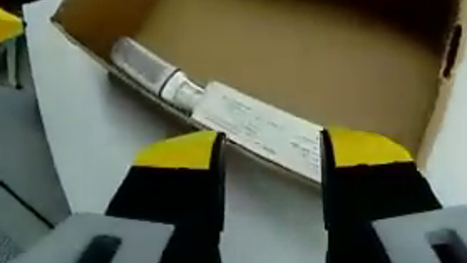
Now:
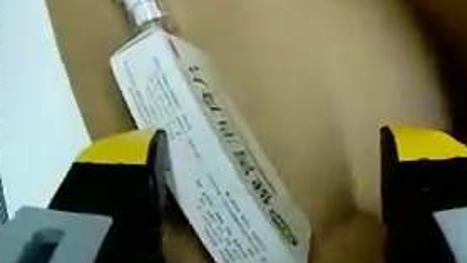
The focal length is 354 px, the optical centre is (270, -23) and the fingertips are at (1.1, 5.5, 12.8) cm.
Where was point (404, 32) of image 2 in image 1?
[366, 29]
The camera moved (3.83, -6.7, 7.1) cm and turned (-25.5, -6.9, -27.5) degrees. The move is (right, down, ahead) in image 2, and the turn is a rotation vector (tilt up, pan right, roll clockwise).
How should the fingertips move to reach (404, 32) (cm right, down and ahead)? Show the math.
Match in image 1: (366, 29)
Lens distortion: small
With the camera's turn undone = (366, 29) rotated by (25.5, 6.9, 27.5) degrees = (415, -75)
Shift in y = -75 - 32 = -107 px
Pixels from centre = -75 - (-23) = -52 px
Depth = (focal length * move down - pixels from centre * move ahead) / shift = (354 * (-6.7) - (-52) * 7.1) / (-107) = (-2371.8 - (-369.2)) / (-107) = -2002.6 / (-107) = 18.7 cm
Right of the camera ≈ 7.5 cm
Down from the camera ≈ 3.1 cm
From the fingertips = (right, down, depth) - fingertips = (7.5, 3.1, 18.7) - (1.1, 5.5, 12.8) = (6.4, -2.4, 5.9) cm
Between the fingers? no
